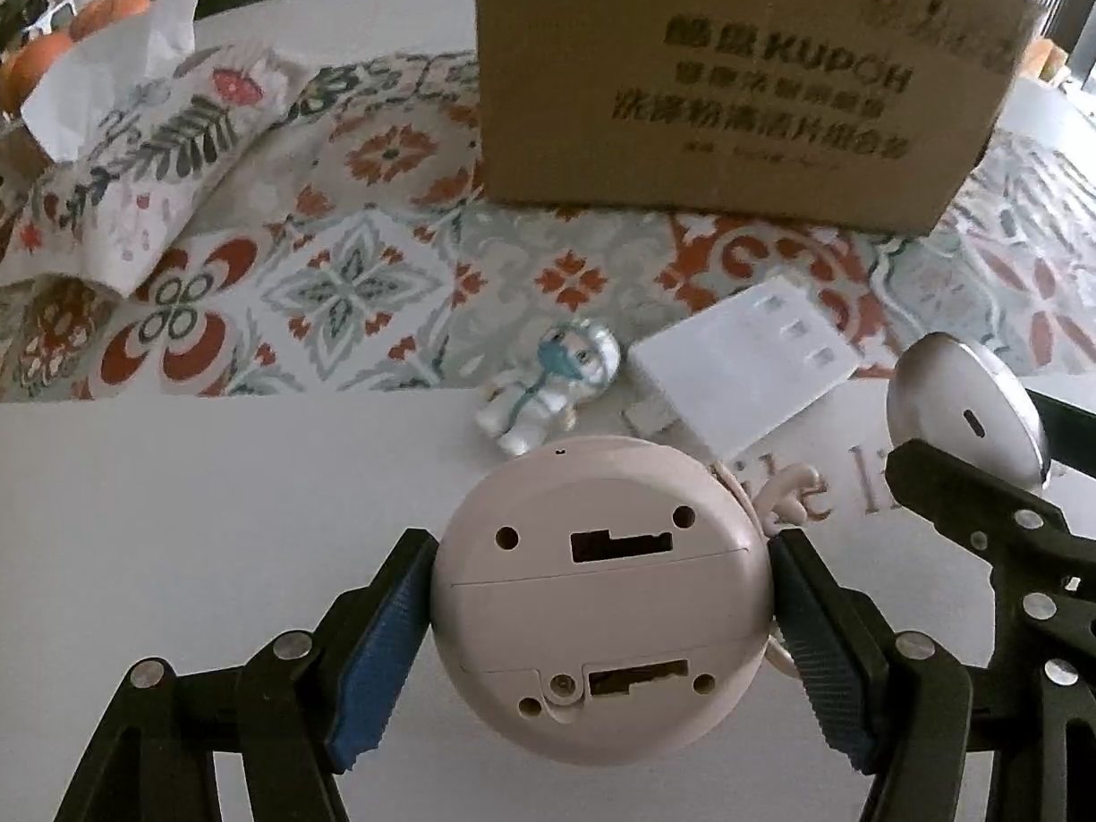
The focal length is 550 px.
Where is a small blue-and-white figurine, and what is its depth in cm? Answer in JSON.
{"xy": [531, 402], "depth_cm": 16.3}
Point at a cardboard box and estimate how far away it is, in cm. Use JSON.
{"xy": [700, 43], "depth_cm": 16.7}
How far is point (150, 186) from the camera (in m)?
0.18
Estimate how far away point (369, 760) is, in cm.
12.0
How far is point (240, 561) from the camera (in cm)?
14.5
